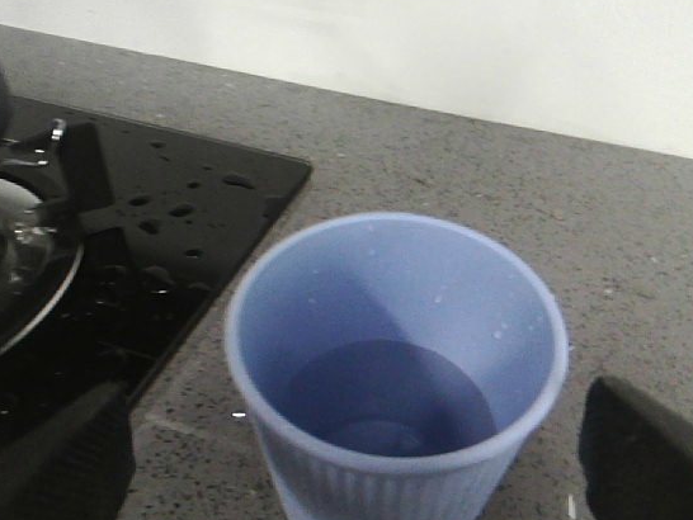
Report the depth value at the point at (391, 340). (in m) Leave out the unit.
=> 0.213
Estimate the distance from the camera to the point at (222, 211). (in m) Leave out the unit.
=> 0.348
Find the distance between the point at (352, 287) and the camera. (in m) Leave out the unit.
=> 0.199
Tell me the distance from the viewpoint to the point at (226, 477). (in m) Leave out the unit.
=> 0.237
